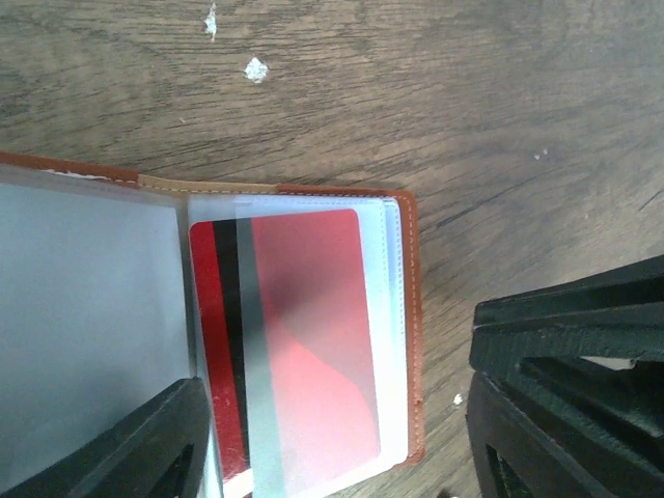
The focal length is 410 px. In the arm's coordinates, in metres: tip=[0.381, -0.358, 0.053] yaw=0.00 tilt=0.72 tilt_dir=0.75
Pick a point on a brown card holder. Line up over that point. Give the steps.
Brown card holder: at (122, 176)
Spot straight below the gripper: (282, 372)
Offset right in the image ≈ -0.042 m
Offset up in the image ≈ 0.056 m
Image right, in the arm's axes = (cos(yaw), sin(yaw)) = (cos(0.00), sin(0.00)) = (1.000, 0.000)
Image up, in the arm's axes = (-sin(yaw), cos(yaw)) = (0.000, 1.000)
Move = offset right · image right + offset up · image up = -0.042 · (1.000, 0.000) + 0.056 · (0.000, 1.000) = (-0.042, 0.056) m
Goal = tip + move = (0.381, -0.358) + (-0.042, 0.056) = (0.339, -0.302) m
Distance to move = √((-0.042)² + 0.056²) = 0.070 m
Already lined up (within 0.02 m)? 0.070 ≥ 0.02, so no
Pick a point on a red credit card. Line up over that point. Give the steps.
Red credit card: at (280, 279)
Spot straight below the gripper: (282, 372)
Offset right in the image ≈ -0.001 m
Offset up in the image ≈ 0.028 m
Image right, in the arm's axes = (cos(yaw), sin(yaw)) = (cos(0.00), sin(0.00)) = (1.000, 0.000)
Image up, in the arm's axes = (-sin(yaw), cos(yaw)) = (0.000, 1.000)
Move = offset right · image right + offset up · image up = -0.001 · (1.000, 0.000) + 0.028 · (0.000, 1.000) = (-0.001, 0.028) m
Goal = tip + move = (0.381, -0.358) + (-0.001, 0.028) = (0.380, -0.330) m
Distance to move = √((-0.001)² + 0.028²) = 0.028 m
Already lined up (within 0.02 m)? 0.028 ≥ 0.02, so no
